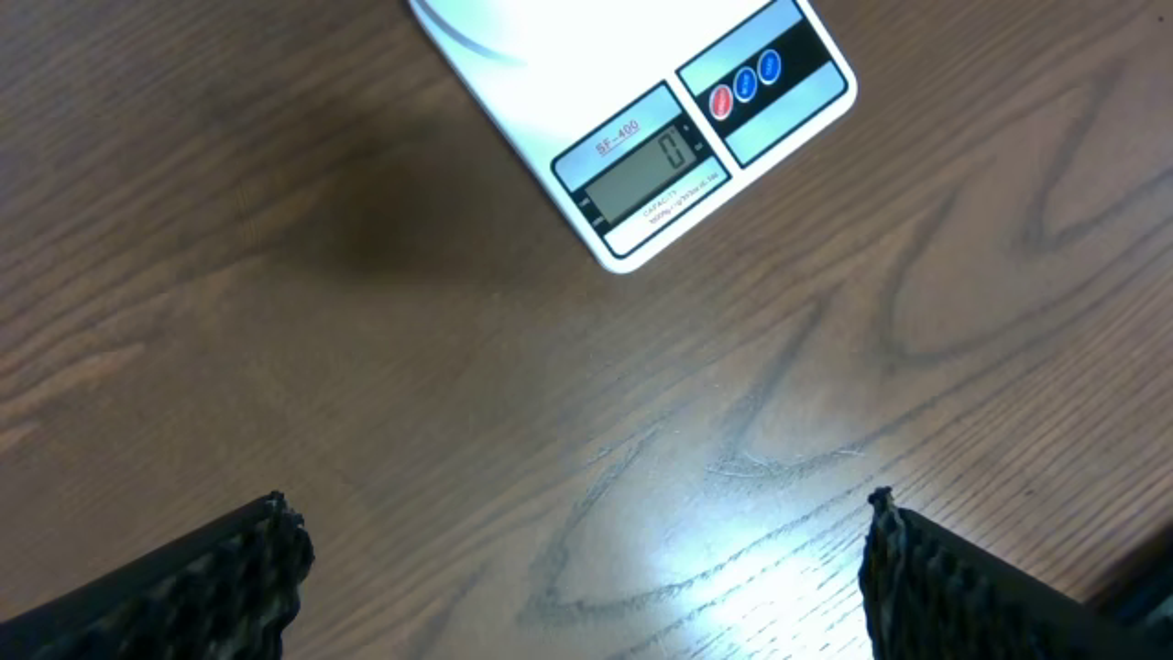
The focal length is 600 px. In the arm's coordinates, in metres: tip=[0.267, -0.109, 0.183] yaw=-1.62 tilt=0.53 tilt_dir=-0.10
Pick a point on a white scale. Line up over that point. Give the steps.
White scale: pixel (653, 98)
Spot straight below the gripper: (575, 430)
Error right in the picture ≈ 0.033 m
Error up in the picture ≈ 0.154 m
Picture right, in the arm's axes = (cos(yaw), sin(yaw)) = (cos(-1.62), sin(-1.62)) = (-0.049, -0.999)
Picture up, in the arm's axes = (-sin(yaw), cos(yaw)) = (0.999, -0.049)
Move = error right × picture right + error up × picture up = 0.033 × (-0.049, -0.999) + 0.154 × (0.999, -0.049) = (0.152, -0.041) m
Goal = tip + move = (0.267, -0.109) + (0.152, -0.041) = (0.419, -0.150) m
Distance to move = √(0.152² + (-0.041)²) = 0.157 m
Lined up before the move (within 0.02 m)? 0.157 ≥ 0.02, so no
